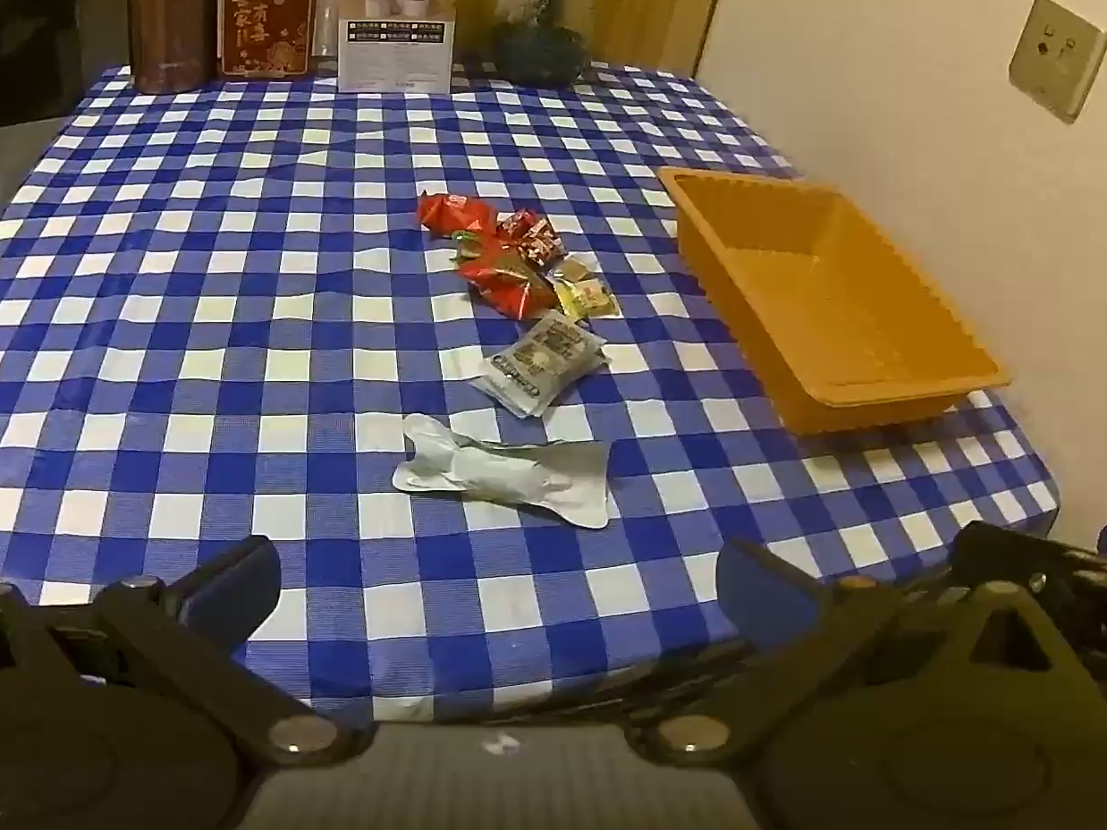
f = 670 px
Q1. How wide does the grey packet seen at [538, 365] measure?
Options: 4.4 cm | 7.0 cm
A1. 4.4 cm

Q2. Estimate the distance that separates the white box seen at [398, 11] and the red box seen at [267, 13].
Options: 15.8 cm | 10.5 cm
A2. 15.8 cm

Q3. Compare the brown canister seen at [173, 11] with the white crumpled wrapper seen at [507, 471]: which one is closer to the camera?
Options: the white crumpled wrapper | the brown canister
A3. the white crumpled wrapper

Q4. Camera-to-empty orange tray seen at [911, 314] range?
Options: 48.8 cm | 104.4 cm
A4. 48.8 cm

